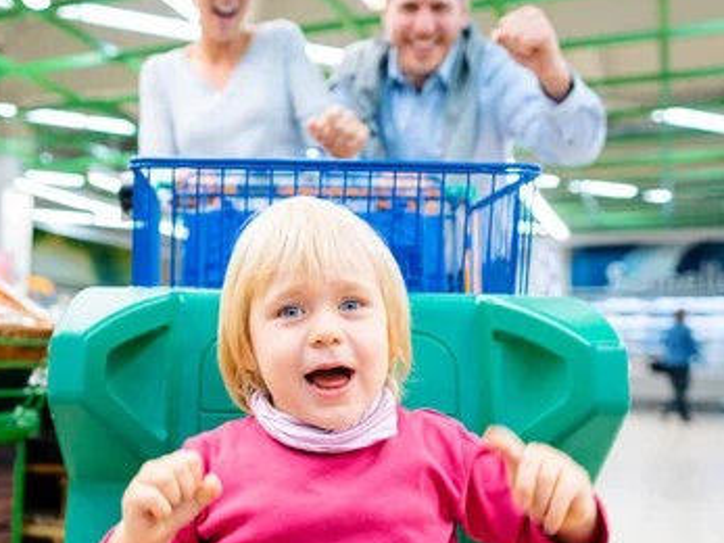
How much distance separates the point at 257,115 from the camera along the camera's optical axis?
2043 millimetres

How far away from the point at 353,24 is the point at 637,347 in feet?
39.2

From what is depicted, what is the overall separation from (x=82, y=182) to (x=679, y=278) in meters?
12.0

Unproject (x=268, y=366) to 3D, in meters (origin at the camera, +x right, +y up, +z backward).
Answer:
(-0.12, -0.12, -1.07)

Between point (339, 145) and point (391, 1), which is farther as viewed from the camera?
point (391, 1)

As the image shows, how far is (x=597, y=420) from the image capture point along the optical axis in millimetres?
1334

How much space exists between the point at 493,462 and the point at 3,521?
5.61 ft

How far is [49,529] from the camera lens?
2.35m

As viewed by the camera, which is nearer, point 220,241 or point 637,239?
point 220,241

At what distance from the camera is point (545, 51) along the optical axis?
5.66 feet

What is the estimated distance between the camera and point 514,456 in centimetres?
102

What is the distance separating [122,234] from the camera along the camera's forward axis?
66.4 ft

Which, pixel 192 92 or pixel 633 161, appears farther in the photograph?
pixel 633 161

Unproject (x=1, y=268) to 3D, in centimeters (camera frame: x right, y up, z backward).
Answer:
(-218, 2, -486)

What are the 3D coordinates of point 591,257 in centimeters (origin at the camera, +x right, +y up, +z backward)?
(491, 27, -1859)

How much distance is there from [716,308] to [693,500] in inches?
516

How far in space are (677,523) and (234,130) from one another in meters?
3.84

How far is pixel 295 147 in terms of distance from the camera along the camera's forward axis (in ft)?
6.95

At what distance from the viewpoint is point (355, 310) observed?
109 cm

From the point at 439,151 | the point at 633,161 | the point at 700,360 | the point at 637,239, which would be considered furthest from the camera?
the point at 637,239

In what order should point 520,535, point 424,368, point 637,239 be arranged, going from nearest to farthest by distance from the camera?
point 520,535 < point 424,368 < point 637,239

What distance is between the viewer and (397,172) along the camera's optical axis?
1.52 metres

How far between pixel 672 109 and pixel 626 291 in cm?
847
